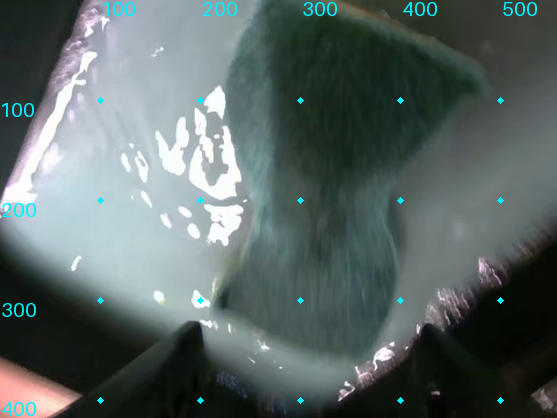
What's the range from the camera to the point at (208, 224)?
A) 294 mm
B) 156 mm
B
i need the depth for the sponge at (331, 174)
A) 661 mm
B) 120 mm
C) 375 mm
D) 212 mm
B
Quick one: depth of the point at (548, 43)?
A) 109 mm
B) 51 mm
A
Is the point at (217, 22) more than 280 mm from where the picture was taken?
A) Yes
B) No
B
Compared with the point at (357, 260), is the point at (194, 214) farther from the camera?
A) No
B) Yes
B
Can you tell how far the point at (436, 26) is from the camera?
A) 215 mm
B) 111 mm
B
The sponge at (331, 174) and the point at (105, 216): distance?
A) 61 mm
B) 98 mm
B
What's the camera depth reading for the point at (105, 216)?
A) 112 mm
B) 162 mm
B
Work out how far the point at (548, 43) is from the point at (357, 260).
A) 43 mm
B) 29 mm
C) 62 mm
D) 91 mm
D
